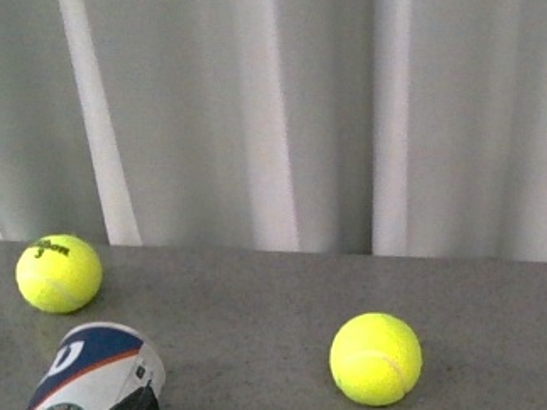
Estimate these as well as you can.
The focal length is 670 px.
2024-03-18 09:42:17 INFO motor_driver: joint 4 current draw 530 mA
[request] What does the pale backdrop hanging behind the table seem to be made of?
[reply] Fabric
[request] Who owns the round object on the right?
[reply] Can't tell from the photo
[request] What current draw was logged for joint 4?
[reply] 530 mA
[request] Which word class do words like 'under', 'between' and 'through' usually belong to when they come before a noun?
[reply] Prepositions
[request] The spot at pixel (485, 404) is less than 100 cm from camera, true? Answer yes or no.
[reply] Yes.
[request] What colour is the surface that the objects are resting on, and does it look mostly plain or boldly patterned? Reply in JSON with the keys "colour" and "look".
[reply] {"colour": "grey", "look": "mostly plain"}
